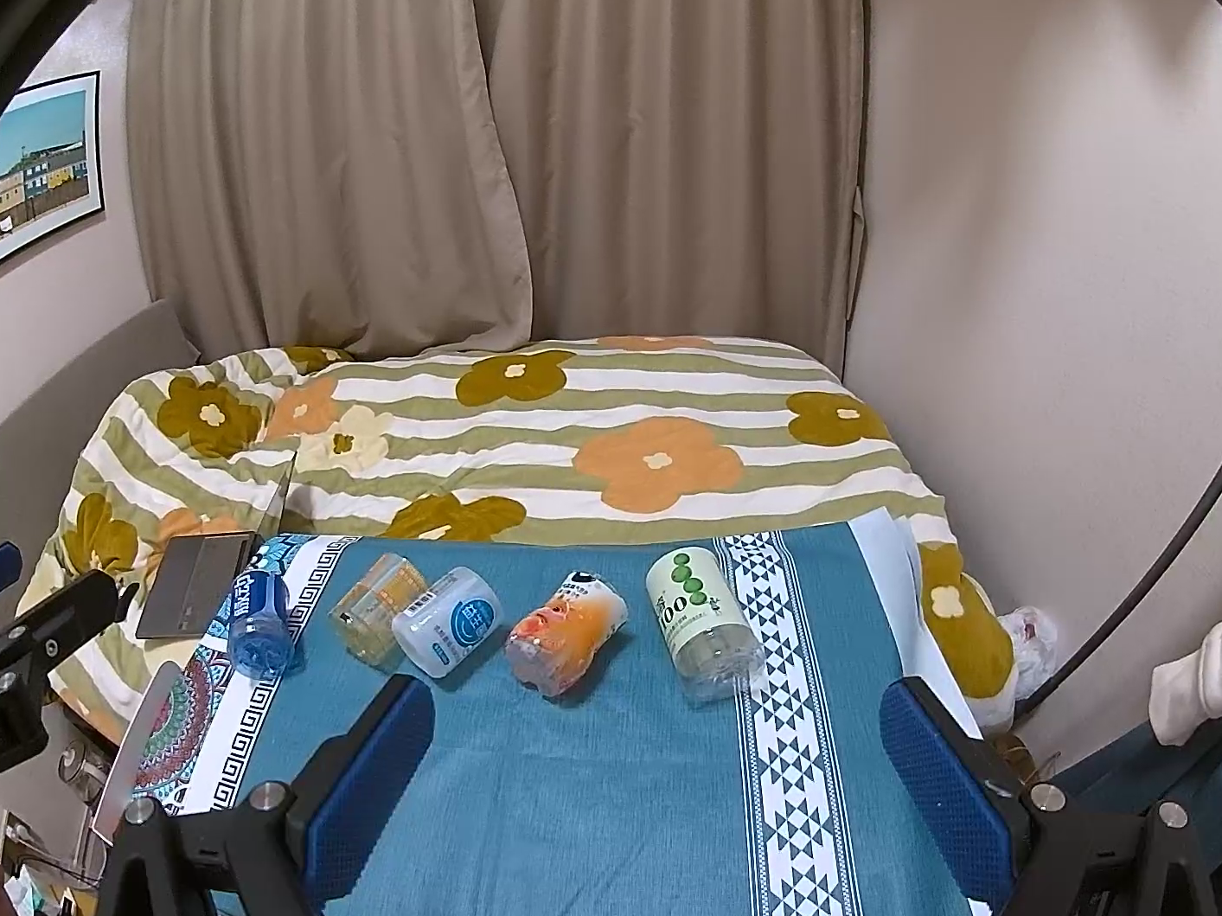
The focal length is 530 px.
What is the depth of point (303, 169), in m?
0.953
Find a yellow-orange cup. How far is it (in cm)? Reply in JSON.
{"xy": [380, 604], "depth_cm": 37.4}
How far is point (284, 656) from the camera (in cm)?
36.3
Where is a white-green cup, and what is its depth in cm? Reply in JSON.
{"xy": [700, 621], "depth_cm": 35.8}
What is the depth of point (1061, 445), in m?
0.642
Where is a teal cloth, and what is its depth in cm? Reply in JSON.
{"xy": [583, 790], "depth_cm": 32.1}
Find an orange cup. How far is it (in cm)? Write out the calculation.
Pixel: (566, 630)
Endpoints: (522, 682), (605, 583)
Span in pixels = sqrt((605 - 522)**2 + (682 - 583)**2) = 129 px
Real span ~ 9.5 cm
Depth = focal length * real span / span in pixels = 530 * 9.5 / 129 = 39.0 cm
